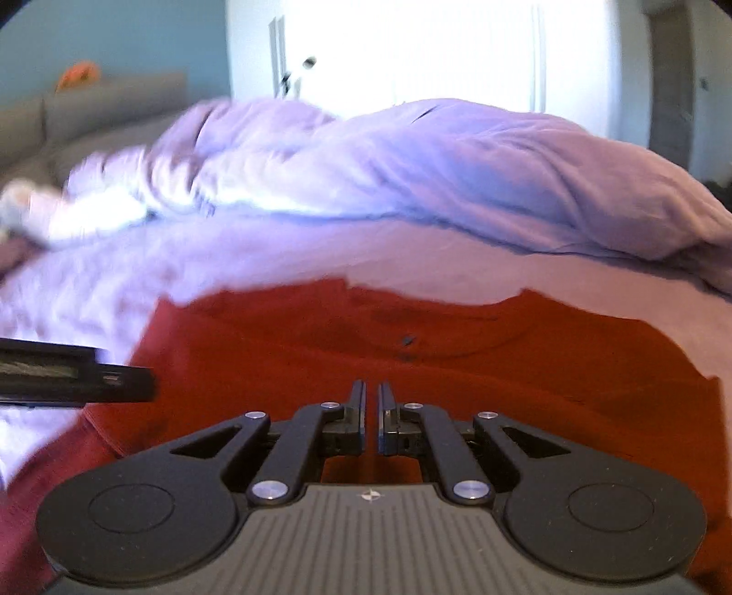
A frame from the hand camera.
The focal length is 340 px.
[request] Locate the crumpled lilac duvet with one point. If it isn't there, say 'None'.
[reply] (412, 174)
